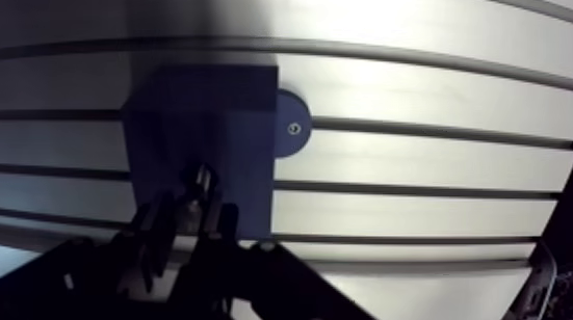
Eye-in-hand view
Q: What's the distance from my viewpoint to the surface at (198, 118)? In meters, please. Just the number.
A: 0.179
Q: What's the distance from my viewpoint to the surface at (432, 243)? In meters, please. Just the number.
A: 0.317
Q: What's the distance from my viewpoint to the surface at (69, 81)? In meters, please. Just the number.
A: 0.238
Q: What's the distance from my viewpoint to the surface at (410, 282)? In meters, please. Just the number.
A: 0.322
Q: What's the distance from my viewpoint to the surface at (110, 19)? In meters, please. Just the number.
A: 0.218
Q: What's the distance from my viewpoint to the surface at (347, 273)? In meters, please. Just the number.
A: 0.319
